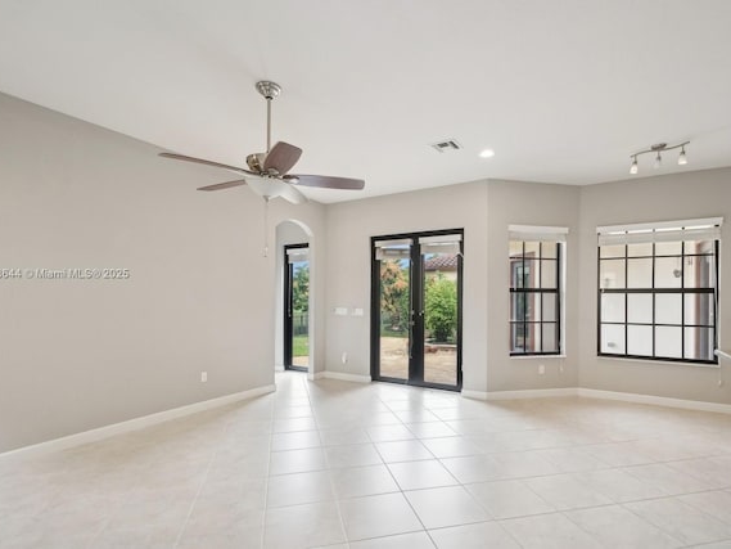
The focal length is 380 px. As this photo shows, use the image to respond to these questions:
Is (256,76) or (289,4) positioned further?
(256,76)

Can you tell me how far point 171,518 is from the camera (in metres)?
2.35

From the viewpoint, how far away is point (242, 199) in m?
4.92

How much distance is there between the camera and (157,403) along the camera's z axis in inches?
159

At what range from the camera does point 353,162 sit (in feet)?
14.4

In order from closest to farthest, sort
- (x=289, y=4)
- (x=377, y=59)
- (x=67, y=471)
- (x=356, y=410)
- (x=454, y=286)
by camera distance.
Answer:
(x=289, y=4) → (x=377, y=59) → (x=67, y=471) → (x=356, y=410) → (x=454, y=286)

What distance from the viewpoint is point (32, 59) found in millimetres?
2568

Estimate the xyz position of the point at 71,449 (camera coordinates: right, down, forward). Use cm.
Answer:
(-251, 149, 332)

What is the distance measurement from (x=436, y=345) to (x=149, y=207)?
397 cm

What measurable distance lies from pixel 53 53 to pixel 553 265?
18.1 feet

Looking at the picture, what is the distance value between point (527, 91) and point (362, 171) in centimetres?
225

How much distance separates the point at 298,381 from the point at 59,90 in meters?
4.42

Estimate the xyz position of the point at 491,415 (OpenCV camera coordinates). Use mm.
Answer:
(1410, 1579, 4275)

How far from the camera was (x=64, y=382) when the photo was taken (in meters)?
3.37

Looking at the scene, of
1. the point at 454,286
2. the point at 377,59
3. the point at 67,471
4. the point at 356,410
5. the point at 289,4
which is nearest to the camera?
the point at 289,4

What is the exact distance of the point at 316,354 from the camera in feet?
20.0

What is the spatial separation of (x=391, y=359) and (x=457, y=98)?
13.0ft

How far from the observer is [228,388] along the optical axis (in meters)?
4.77

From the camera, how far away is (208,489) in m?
2.69

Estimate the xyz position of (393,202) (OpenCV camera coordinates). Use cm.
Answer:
(42, -107, 570)

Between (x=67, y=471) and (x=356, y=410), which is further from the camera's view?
(x=356, y=410)

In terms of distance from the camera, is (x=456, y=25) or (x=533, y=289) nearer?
(x=456, y=25)

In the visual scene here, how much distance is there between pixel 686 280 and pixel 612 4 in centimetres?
416
